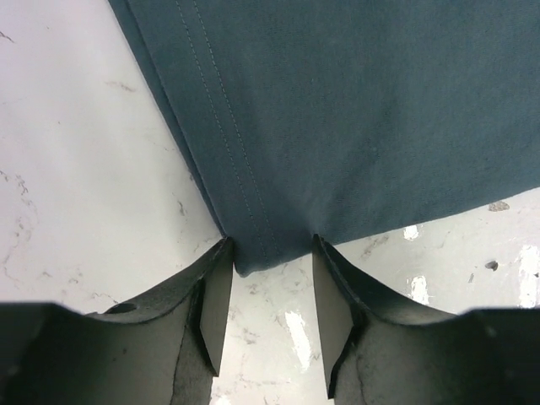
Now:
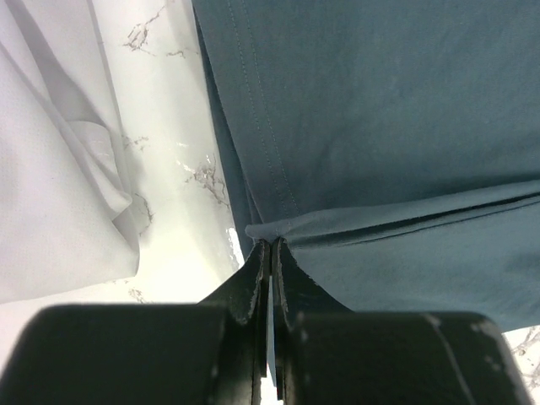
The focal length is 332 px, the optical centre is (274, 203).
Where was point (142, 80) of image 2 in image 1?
out of view
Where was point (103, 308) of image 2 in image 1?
on the gripper
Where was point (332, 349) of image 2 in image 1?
on the gripper
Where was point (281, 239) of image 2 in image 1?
on the gripper
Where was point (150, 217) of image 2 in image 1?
out of view
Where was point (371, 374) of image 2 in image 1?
on the gripper
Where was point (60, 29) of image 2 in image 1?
out of view
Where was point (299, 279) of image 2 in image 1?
on the gripper
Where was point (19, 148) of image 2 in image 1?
out of view
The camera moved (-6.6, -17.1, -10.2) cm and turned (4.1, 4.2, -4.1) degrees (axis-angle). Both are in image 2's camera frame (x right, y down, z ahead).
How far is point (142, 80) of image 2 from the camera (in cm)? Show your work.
Same point in image 1: out of view, so can't triangulate
Depth by eye ≈ 16.1 cm
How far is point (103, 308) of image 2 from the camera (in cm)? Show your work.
Same point in image 1: it moves with the camera, so can't triangulate
Depth by eye ≈ 3.4 cm
